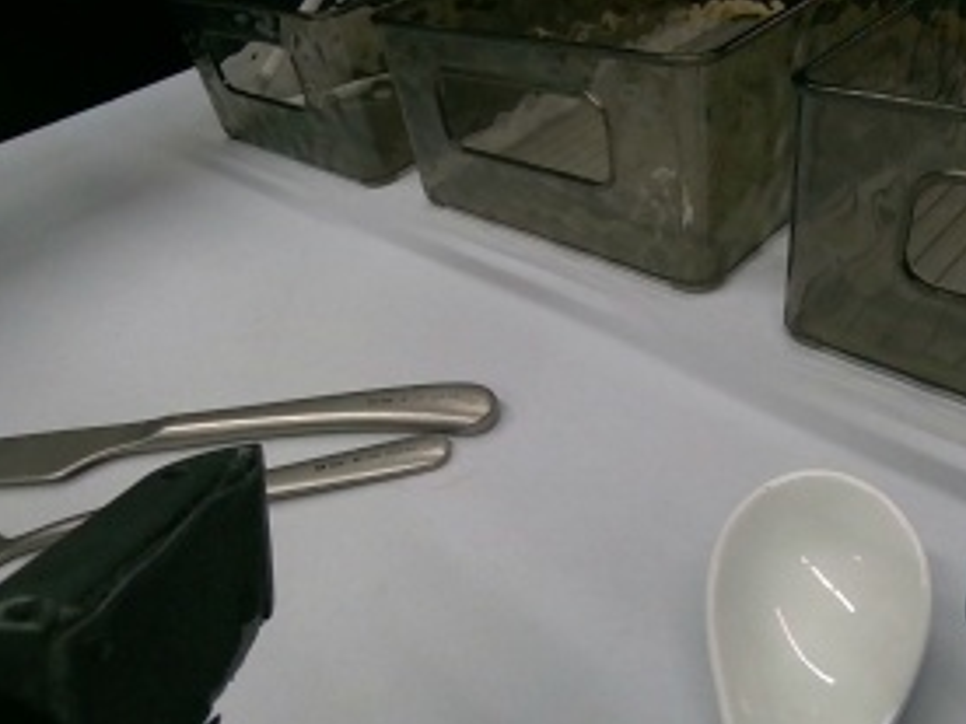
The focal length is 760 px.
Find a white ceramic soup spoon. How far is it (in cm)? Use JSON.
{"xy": [817, 610], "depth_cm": 15.0}
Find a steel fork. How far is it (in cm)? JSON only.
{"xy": [12, 536], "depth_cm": 22.2}
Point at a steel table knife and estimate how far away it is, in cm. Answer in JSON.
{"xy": [169, 431], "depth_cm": 23.8}
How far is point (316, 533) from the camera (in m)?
0.20
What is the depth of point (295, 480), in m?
0.21
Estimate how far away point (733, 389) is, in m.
0.22
